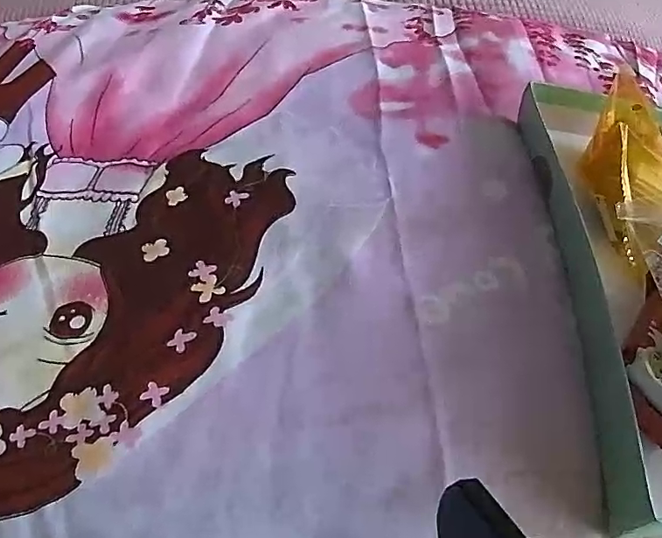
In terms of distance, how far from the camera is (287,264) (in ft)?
0.746

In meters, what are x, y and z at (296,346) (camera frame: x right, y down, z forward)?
(-0.013, 0.030, 0.204)

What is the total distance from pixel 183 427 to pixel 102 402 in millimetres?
33

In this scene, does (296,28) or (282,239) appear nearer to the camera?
(282,239)

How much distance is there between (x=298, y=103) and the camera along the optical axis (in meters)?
0.296

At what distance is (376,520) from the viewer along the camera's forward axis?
16.5 centimetres

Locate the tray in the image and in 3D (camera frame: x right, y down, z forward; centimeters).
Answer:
(570, 272), at (11.0, -0.1, 22.9)

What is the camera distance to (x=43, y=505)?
156 millimetres

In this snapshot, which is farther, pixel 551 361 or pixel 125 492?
pixel 551 361

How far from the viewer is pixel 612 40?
39.7 cm

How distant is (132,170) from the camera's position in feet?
0.847

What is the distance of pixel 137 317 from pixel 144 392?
0.113ft

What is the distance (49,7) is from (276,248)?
1.297ft

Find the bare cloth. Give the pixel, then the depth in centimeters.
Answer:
(211, 341), 20.3 centimeters

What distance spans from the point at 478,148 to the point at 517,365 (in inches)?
4.99

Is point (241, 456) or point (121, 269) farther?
point (121, 269)

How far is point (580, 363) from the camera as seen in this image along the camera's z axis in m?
0.207

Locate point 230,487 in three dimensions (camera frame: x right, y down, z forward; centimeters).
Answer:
(-3.2, 7.4, 16.9)

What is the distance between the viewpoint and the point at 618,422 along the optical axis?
0.563ft
